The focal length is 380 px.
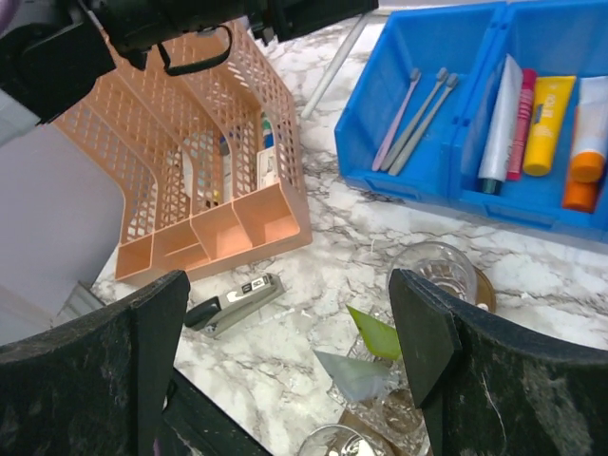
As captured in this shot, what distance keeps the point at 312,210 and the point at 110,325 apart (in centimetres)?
50.9

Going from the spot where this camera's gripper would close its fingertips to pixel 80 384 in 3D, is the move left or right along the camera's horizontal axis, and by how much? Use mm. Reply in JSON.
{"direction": "left", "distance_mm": 39}

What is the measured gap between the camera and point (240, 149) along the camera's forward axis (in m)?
0.638

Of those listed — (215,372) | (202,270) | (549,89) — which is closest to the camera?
(549,89)

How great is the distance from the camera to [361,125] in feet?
1.684

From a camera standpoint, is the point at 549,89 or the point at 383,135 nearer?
the point at 549,89

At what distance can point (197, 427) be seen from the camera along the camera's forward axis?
539 mm

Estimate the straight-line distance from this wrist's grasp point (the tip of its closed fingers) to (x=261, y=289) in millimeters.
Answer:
395

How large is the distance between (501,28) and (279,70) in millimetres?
447

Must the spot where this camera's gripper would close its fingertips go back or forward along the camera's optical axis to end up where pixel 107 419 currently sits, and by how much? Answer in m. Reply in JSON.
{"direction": "back", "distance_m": 0.064}

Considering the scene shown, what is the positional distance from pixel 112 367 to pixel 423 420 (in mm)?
88

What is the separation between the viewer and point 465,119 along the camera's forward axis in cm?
40.4

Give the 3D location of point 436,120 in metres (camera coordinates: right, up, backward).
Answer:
(0.192, 0.161, -0.546)

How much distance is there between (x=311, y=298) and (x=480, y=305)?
0.224 metres

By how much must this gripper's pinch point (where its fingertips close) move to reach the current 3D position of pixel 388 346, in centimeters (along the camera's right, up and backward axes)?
(7.9, -8.3, -17.6)

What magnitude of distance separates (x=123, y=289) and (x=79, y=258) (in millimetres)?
151

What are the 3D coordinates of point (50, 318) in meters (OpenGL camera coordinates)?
(-0.541, -0.189, -0.784)

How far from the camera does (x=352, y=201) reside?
564mm

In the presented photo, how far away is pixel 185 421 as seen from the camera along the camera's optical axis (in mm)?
551

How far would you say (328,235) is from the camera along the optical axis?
561 millimetres

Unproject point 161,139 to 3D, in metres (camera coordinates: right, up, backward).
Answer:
(-0.275, 0.173, -0.712)

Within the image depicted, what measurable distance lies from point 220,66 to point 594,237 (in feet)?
1.898

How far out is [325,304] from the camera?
520mm

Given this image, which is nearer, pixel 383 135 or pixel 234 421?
pixel 234 421

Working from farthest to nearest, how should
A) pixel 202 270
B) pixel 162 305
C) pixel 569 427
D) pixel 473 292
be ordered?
pixel 202 270, pixel 473 292, pixel 162 305, pixel 569 427

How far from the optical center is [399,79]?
56.7 centimetres

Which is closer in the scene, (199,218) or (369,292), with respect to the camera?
(369,292)
